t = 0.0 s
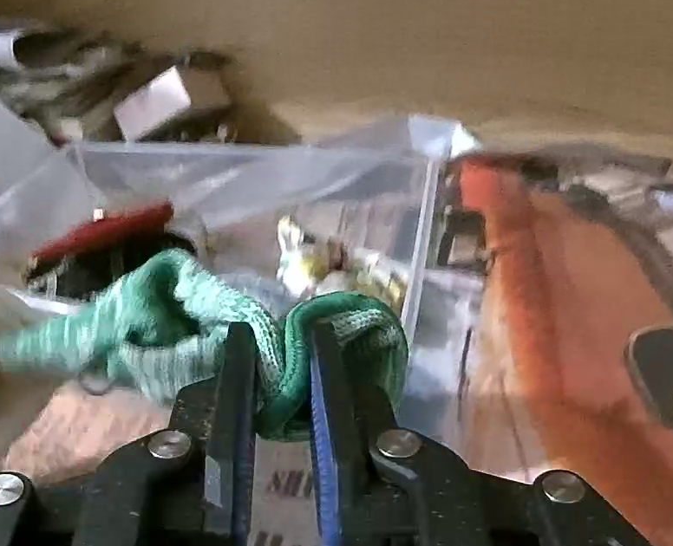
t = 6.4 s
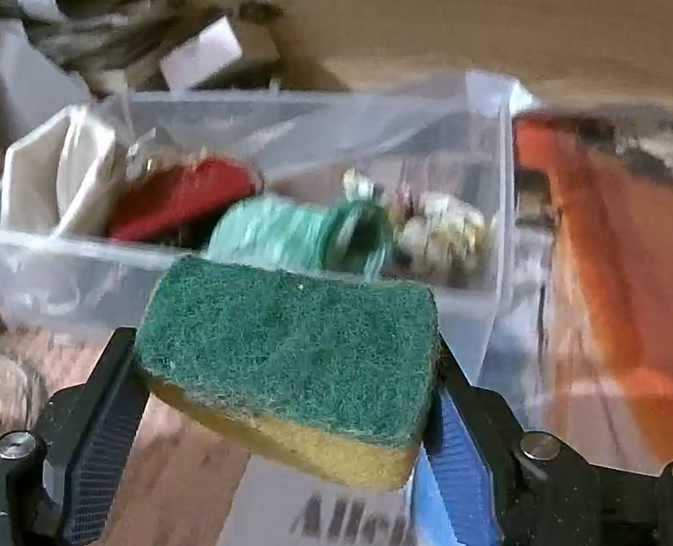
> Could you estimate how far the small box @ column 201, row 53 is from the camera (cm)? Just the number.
37.5
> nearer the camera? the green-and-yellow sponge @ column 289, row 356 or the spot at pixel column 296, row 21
green-and-yellow sponge @ column 289, row 356
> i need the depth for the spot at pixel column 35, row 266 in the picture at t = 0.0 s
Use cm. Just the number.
30.1
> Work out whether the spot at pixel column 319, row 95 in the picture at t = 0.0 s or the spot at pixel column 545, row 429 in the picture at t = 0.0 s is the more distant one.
spot at pixel column 319, row 95 in the picture at t = 0.0 s
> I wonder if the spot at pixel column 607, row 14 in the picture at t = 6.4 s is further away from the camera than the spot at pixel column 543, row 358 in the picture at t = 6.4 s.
Yes.
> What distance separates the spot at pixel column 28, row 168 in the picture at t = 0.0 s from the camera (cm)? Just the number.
37.6
